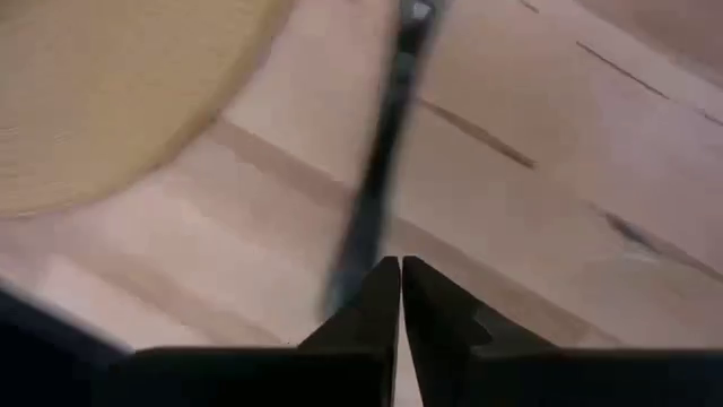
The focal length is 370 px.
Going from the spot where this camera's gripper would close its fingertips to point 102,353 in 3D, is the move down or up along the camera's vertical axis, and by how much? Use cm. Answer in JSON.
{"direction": "down", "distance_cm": 5.3}

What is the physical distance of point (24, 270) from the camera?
167 mm

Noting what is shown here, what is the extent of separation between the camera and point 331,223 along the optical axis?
138 millimetres

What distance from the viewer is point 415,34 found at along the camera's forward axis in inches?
4.36

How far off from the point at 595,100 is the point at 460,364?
9.5 cm

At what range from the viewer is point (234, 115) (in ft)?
0.42

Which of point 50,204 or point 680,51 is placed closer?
point 680,51

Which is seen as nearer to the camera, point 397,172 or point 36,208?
point 397,172

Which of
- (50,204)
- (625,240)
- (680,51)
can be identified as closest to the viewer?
(680,51)

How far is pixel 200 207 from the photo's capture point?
14.3 cm

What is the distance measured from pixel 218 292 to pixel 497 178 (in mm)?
122

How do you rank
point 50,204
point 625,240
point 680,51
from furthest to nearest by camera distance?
point 50,204
point 625,240
point 680,51

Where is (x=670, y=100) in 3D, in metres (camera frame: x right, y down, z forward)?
(0.092, -0.031, 0.109)

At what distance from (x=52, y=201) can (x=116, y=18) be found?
8.2 cm

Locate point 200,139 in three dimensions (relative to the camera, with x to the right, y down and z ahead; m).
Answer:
(-0.058, -0.024, 0.132)

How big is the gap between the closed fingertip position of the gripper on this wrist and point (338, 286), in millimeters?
46

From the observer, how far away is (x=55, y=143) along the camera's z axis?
0.456 ft

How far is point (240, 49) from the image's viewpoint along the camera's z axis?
118 millimetres

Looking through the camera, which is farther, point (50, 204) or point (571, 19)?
point (50, 204)

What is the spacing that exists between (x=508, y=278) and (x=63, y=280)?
0.636 feet

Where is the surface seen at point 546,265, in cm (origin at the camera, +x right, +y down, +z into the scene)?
(6.8, 2.2, 13.5)

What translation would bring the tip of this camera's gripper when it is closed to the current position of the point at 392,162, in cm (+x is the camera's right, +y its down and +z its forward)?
(0.0, -3.3, 1.8)

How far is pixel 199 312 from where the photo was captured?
163 mm

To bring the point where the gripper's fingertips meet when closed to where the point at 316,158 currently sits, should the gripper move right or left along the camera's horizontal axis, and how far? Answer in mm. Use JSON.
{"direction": "left", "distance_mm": 27}

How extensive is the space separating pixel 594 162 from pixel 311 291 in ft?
0.37

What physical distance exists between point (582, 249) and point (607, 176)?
27 mm

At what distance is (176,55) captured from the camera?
0.398 ft
